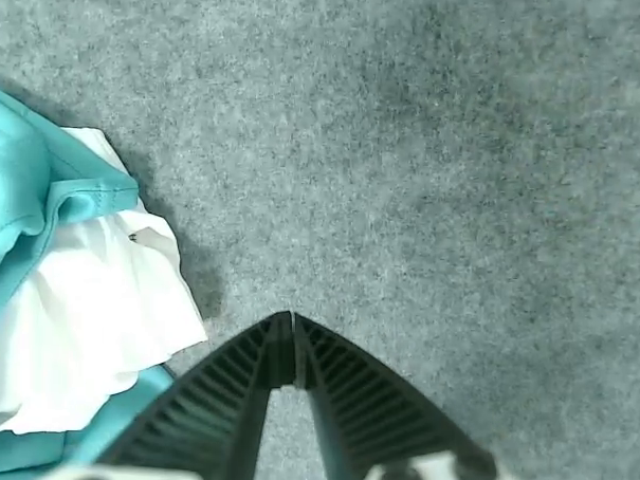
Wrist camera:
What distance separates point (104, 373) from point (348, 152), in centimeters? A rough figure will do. 14 centimeters.
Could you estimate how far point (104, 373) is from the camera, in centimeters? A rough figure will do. 20 centimeters.
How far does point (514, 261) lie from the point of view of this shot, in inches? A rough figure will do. 9 inches.
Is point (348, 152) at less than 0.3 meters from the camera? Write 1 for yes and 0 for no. 1
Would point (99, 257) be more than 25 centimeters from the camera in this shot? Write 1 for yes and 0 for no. 0
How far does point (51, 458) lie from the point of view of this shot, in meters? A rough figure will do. 0.23 meters.
